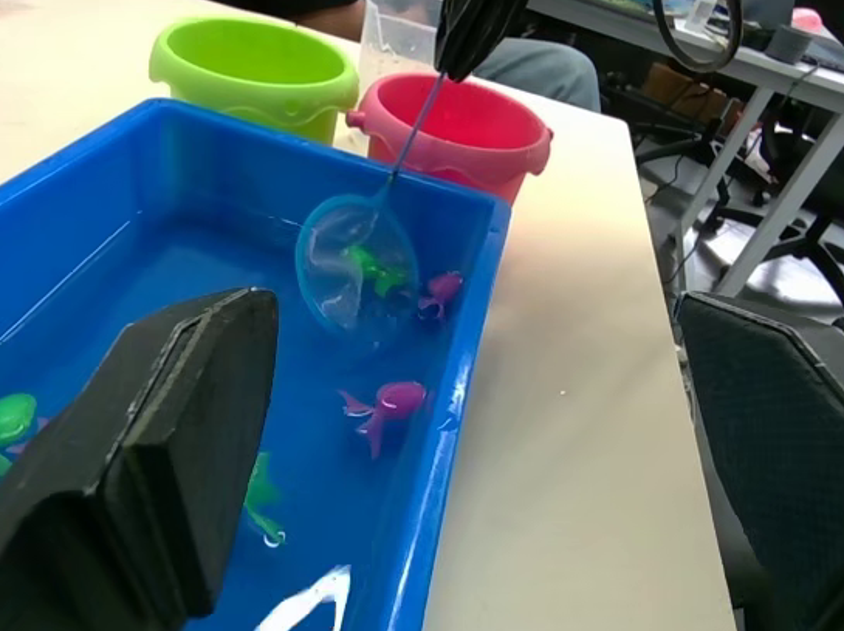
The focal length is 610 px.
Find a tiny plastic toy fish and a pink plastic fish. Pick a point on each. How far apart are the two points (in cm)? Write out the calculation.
Tiny plastic toy fish: pixel (386, 279), depth ≈ 30.5 cm
Pink plastic fish: pixel (443, 286), depth ≈ 31.0 cm
Difference across the image ≈ 2.9 cm
Depth difference = 31.0 - 30.5 = 0.5 cm
Total distance = √(difference across the image² + depth difference²) = √(2.9² + 0.5²) = 2.9 cm
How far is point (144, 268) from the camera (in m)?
0.311
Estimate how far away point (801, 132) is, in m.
1.645
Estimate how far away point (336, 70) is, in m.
0.379
